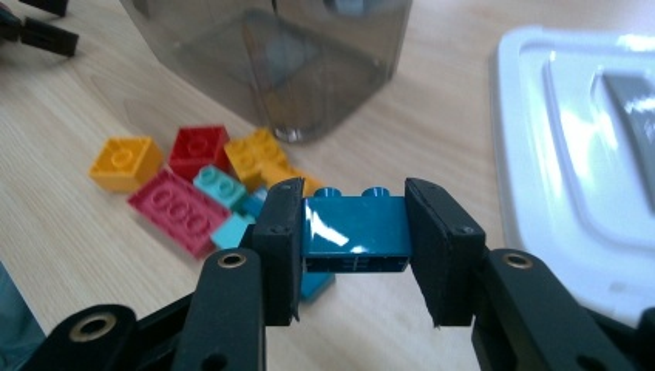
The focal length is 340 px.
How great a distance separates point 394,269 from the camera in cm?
10.2

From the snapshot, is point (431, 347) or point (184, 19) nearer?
point (431, 347)

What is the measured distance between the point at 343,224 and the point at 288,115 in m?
0.128

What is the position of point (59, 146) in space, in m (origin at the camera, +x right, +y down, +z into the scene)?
(-0.206, -0.030, 0.257)

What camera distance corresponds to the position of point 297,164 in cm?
22.9

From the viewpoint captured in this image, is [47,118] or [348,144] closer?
[348,144]

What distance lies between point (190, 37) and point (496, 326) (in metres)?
0.229

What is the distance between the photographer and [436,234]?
78 millimetres

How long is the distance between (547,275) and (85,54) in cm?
41.3

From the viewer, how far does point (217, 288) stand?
0.061 m

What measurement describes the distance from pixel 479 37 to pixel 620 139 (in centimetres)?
14.5

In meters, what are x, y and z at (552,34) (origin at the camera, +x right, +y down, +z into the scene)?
(0.189, -0.126, 0.279)

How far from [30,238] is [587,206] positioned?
13.29 inches

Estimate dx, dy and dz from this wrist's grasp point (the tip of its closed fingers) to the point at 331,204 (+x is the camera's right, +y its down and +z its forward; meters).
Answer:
(-0.007, 0.000, -0.008)

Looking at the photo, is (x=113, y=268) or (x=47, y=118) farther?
(x=47, y=118)

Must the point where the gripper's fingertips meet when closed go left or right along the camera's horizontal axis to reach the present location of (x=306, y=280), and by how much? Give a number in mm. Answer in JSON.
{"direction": "left", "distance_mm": 19}

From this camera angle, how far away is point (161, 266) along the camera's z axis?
0.192 metres

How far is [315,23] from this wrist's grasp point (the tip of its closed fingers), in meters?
0.096

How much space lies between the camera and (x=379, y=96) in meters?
0.263

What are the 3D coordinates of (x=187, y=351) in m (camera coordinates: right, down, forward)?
(-0.020, 0.024, 0.047)

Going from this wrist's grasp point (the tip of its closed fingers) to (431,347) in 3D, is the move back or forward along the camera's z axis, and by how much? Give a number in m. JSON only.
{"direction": "forward", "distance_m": 0.045}

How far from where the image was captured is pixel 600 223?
0.611 ft

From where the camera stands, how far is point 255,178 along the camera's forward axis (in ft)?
0.674

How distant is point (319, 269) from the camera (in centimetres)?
10.0

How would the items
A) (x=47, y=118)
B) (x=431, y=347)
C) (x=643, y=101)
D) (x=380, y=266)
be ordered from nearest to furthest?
(x=380, y=266) < (x=431, y=347) < (x=643, y=101) < (x=47, y=118)

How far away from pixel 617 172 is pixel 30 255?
0.358 metres

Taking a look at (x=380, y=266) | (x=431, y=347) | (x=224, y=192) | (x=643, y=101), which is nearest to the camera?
(x=380, y=266)
